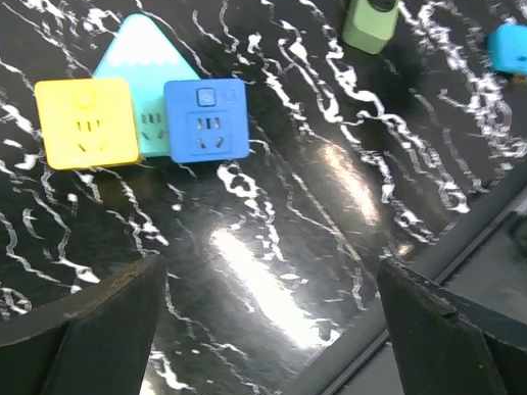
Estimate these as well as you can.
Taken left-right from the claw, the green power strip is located 9.7cm right.
